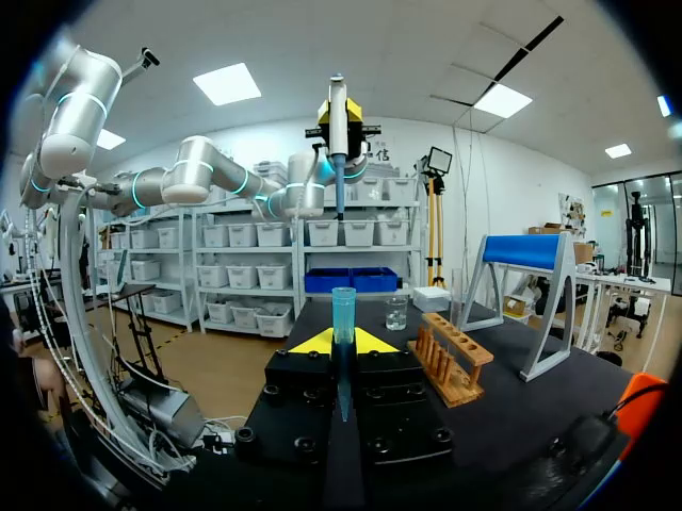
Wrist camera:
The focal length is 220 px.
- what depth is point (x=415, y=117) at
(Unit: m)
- approx. 2.49 meters
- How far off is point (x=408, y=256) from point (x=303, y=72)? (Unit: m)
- approx. 2.31 meters
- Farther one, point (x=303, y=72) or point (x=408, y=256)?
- point (x=408, y=256)
